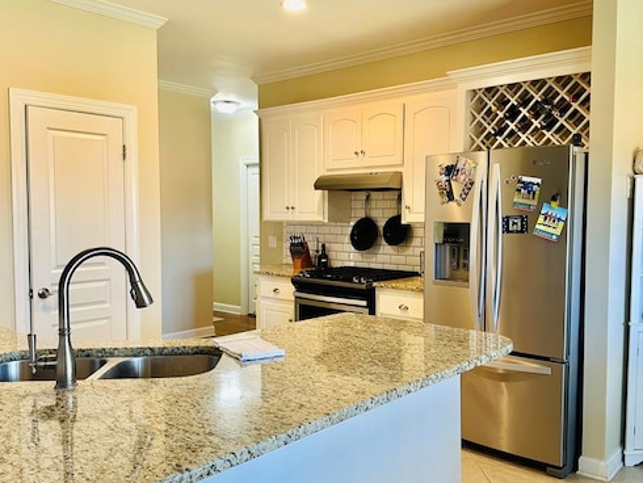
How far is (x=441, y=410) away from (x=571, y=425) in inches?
52.1

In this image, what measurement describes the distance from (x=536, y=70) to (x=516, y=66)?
124 millimetres

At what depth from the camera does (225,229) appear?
25.5 feet

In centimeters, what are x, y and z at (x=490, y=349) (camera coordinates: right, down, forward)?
(57, 36, 191)

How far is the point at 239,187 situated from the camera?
7.58 meters

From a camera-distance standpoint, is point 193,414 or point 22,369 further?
point 22,369

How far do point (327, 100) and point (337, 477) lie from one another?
3421 mm

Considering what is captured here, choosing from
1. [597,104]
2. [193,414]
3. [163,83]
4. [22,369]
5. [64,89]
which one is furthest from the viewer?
[163,83]

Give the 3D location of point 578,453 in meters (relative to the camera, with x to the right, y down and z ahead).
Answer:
(1.39, 1.15, 3.04)

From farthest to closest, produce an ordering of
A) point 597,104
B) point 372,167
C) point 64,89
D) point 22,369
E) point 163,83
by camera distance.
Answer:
point 163,83, point 372,167, point 64,89, point 597,104, point 22,369

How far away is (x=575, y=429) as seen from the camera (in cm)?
302

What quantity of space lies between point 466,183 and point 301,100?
2384mm

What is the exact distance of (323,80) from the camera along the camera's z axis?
507cm

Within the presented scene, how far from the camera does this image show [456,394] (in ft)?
7.11

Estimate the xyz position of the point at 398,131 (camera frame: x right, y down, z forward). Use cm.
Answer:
(55, -79, 414)

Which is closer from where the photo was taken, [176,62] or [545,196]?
[545,196]

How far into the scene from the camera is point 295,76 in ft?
17.3

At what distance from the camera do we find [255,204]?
24.9ft

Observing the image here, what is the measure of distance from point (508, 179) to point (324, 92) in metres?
2.41

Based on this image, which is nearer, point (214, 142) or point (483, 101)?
point (483, 101)

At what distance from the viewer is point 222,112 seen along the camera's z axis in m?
7.11

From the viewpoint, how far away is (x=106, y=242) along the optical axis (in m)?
3.71

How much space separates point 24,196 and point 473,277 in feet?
8.42
